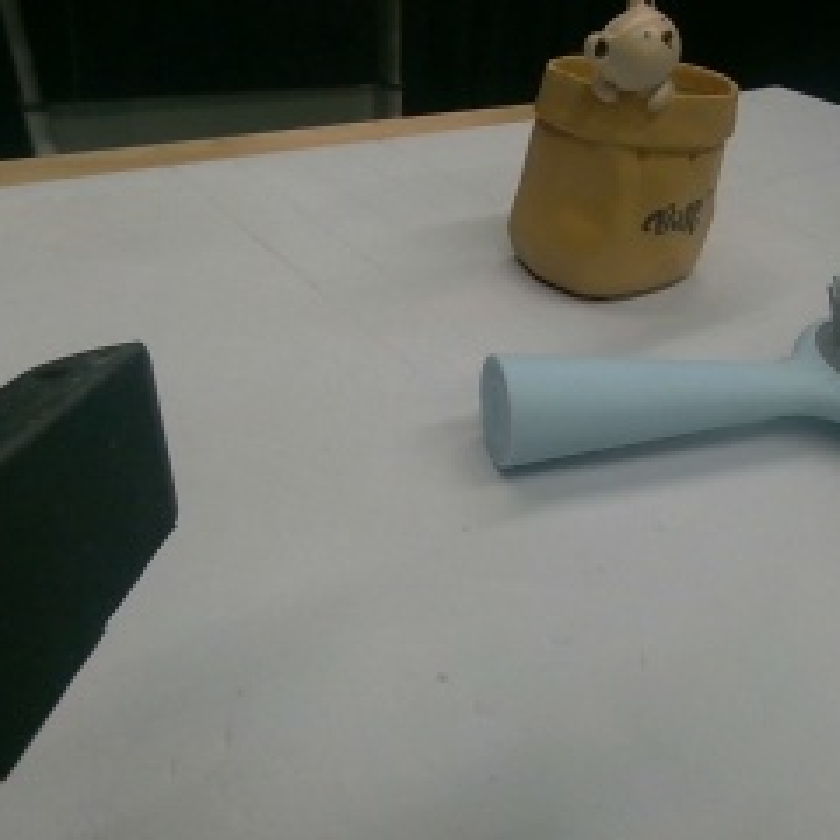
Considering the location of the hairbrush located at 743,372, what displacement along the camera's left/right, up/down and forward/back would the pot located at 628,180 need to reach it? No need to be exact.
right: 3 cm, down: 7 cm, back: 5 cm
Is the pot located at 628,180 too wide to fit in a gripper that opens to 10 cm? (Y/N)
N
